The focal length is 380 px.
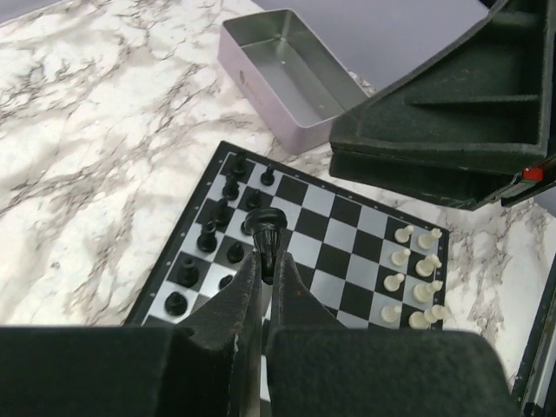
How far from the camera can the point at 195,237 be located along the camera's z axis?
362mm

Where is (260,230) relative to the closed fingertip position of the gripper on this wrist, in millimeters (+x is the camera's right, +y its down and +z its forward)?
(-4, -12, 1)

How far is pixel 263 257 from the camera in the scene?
13.7cm

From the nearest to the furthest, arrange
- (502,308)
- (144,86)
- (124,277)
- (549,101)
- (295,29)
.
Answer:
(549,101), (124,277), (502,308), (144,86), (295,29)

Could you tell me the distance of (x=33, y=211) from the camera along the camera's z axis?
14.17 inches

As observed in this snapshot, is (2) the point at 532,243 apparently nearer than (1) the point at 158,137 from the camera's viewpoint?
No

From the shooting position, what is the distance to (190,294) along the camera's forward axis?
336mm

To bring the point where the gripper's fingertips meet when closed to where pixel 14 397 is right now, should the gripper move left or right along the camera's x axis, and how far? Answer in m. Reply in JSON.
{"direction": "left", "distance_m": 0.019}

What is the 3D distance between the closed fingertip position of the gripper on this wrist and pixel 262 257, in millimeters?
13

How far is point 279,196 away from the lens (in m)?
0.41

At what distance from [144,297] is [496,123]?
11.49 inches

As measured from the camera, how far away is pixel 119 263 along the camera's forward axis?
1.158 ft

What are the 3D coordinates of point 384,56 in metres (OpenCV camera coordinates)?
(0.160, -0.228, 0.561)

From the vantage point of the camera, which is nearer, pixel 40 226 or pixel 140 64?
pixel 40 226

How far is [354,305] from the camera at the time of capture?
36.3 centimetres

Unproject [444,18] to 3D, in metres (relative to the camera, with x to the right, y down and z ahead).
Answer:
(0.215, -0.245, 0.479)

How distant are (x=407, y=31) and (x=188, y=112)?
323mm

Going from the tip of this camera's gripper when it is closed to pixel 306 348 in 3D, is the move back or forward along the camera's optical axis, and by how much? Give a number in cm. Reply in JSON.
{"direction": "back", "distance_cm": 11.7}

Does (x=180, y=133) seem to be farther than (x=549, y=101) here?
Yes

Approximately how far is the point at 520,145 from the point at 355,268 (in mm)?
263

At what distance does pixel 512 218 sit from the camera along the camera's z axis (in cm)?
48.6

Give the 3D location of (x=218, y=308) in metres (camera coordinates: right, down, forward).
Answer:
(-0.014, 0.024, 0.088)

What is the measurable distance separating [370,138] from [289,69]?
0.41 meters

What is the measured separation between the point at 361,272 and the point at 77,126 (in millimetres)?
342

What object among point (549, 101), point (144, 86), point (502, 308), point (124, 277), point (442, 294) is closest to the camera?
point (549, 101)

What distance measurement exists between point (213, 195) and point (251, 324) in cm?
31.5

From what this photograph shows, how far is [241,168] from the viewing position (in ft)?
1.33
